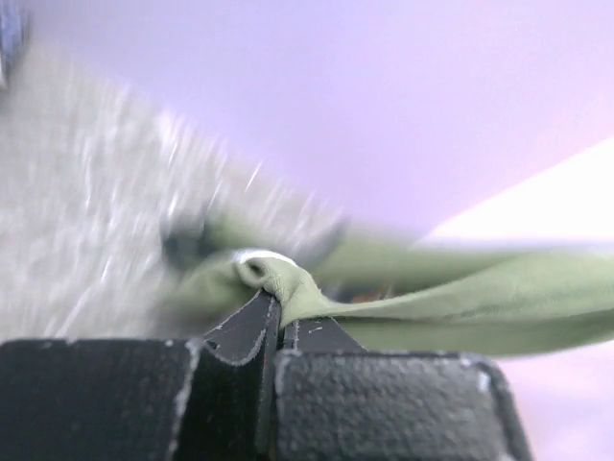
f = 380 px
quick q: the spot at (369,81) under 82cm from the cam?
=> Yes
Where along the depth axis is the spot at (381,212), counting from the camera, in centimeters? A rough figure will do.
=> 96cm
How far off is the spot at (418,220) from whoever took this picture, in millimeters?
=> 992mm
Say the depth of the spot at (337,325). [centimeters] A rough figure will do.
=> 9cm
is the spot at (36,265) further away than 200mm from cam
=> Yes
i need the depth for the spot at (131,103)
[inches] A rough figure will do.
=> 25in
